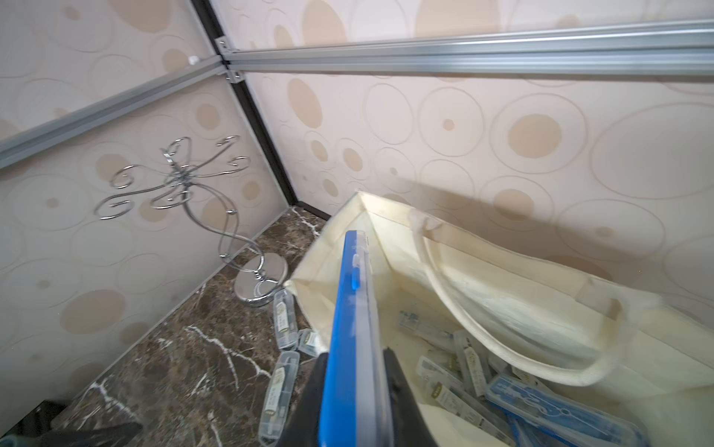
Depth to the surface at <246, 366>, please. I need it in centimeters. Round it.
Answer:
about 52 cm
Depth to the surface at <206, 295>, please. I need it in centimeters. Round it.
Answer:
about 66 cm
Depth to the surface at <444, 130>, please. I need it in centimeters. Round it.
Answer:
about 39 cm
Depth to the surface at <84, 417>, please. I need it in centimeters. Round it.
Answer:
about 51 cm
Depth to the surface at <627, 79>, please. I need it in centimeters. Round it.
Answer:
about 24 cm
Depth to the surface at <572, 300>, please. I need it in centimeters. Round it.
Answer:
about 23 cm
